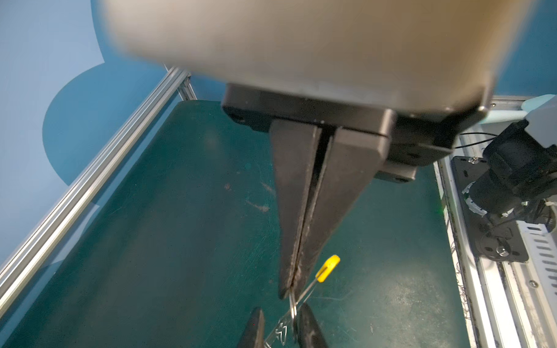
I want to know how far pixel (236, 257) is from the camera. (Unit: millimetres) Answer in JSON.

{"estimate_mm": 363}

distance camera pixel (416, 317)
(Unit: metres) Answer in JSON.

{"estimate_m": 0.280}

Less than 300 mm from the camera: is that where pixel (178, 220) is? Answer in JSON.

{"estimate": false}

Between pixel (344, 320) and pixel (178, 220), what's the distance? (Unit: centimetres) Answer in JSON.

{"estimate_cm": 35.4}

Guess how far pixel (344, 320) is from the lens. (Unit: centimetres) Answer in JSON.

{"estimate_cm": 28.7}

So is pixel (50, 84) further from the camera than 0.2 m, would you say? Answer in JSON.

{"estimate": true}

